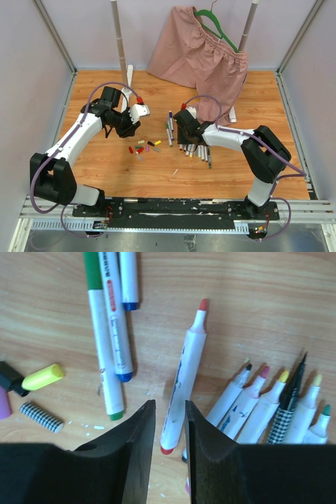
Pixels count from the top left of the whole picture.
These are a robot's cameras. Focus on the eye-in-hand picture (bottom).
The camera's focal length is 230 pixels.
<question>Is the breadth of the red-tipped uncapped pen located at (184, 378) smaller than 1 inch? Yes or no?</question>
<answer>Yes</answer>
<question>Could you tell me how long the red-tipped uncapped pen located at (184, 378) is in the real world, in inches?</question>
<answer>I'd say 4.5 inches.</answer>
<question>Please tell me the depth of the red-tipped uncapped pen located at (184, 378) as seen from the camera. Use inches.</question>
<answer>About 6.0 inches from the camera.</answer>
